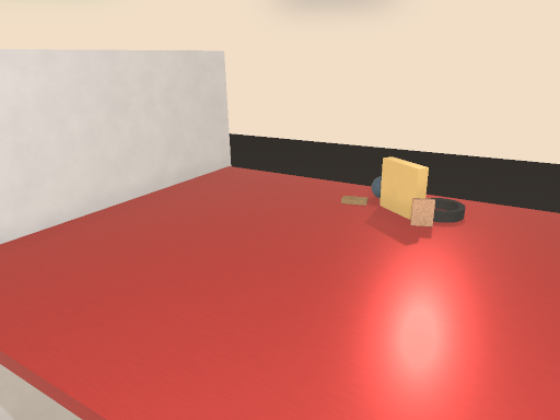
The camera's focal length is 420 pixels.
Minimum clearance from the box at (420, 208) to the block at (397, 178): 0.6 inches
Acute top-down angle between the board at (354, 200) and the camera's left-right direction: 18°
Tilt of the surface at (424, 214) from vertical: 0°
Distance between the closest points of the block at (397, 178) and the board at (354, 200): 1.3 inches
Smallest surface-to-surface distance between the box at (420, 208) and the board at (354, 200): 5.6 inches
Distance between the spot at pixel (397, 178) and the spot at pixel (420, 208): 3.9 inches
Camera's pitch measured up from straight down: 70°
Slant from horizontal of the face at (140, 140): 90°
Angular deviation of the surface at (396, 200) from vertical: 0°
